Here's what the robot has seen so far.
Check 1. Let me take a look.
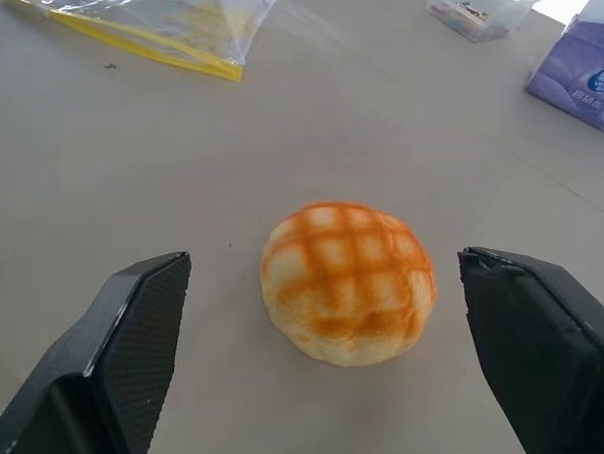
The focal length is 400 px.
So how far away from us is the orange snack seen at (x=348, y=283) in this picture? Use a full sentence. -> The estimated depth of the orange snack seen at (x=348, y=283) from the camera is 17.1cm.
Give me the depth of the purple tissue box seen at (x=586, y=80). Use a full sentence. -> The distance between the lens and the purple tissue box seen at (x=586, y=80) is 39.5cm.
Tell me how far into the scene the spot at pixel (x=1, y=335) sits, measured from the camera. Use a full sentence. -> The depth of the spot at pixel (x=1, y=335) is 16.8cm.
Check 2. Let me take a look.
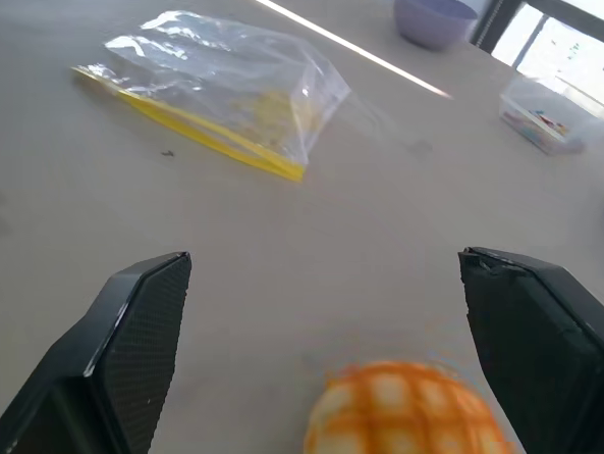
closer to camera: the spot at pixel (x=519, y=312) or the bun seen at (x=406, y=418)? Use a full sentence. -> For the spot at pixel (x=519, y=312) versus the bun seen at (x=406, y=418), closer to the camera is the spot at pixel (x=519, y=312).
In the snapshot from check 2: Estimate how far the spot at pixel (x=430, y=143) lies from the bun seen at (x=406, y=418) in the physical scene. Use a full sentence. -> The segment joining the bun seen at (x=406, y=418) and the spot at pixel (x=430, y=143) has a length of 30.9cm.
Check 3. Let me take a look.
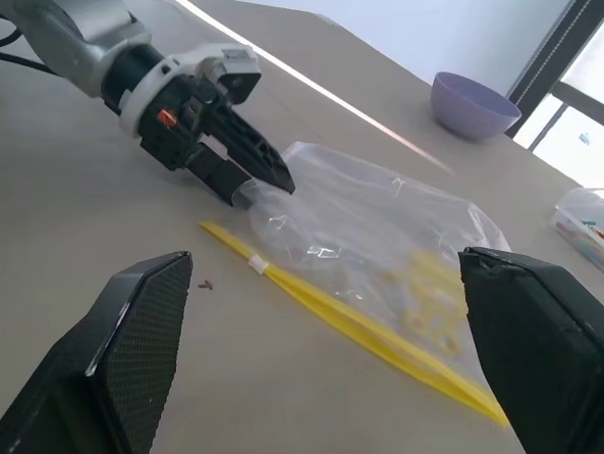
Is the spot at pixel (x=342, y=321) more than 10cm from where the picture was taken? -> Yes.
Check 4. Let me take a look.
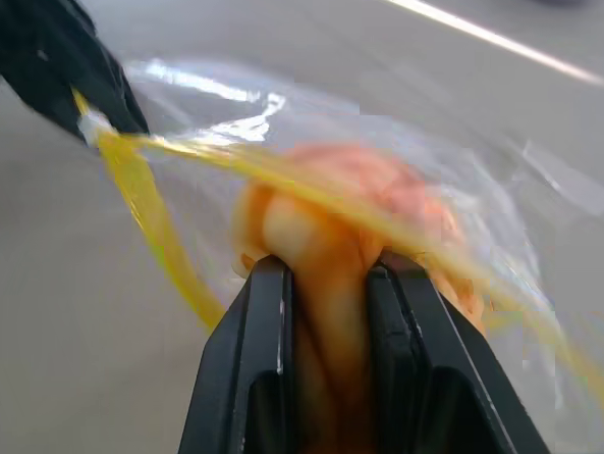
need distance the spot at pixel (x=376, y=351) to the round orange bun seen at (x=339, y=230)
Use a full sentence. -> The 3D distance between the spot at pixel (x=376, y=351) and the round orange bun seen at (x=339, y=230) comes to 2.3cm.
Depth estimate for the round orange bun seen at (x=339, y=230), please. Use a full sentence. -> In this image, the depth of the round orange bun seen at (x=339, y=230) is roughly 7.6cm.
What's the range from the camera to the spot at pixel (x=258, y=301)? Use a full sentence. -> The spot at pixel (x=258, y=301) lies at roughly 6.9cm from the camera.
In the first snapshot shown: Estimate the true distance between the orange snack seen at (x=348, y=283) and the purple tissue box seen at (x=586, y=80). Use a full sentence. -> Measured in 3D, the distance from the orange snack seen at (x=348, y=283) to the purple tissue box seen at (x=586, y=80) is 37.8cm.
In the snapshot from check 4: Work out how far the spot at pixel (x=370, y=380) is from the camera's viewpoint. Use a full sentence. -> Seen from the camera, the spot at pixel (x=370, y=380) lies at a depth of 6.8cm.
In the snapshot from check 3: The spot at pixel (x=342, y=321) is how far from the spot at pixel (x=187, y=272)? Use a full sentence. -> The spot at pixel (x=342, y=321) lies at a distance from the spot at pixel (x=187, y=272) of about 16.3cm.
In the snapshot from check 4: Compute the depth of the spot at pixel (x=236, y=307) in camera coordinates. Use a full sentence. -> From the lens, the spot at pixel (x=236, y=307) is about 7.0cm away.
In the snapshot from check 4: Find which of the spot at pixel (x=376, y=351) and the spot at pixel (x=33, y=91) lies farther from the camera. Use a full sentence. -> Comparing the spot at pixel (x=33, y=91) and the spot at pixel (x=376, y=351), the more distant object is the spot at pixel (x=33, y=91).
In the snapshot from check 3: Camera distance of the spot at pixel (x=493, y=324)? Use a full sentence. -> The spot at pixel (x=493, y=324) is at a depth of 8.4cm.
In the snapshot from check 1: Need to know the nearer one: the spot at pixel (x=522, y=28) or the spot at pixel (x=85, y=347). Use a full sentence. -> Of the spot at pixel (x=522, y=28) and the spot at pixel (x=85, y=347), the one in front from the camera's view is the spot at pixel (x=85, y=347).
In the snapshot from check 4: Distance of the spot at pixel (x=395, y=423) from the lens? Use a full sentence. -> The estimated depth of the spot at pixel (x=395, y=423) from the camera is 6.2cm.
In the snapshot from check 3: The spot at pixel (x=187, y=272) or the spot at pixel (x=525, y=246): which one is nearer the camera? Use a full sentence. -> Of the spot at pixel (x=187, y=272) and the spot at pixel (x=525, y=246), the shallower in depth is the spot at pixel (x=187, y=272).
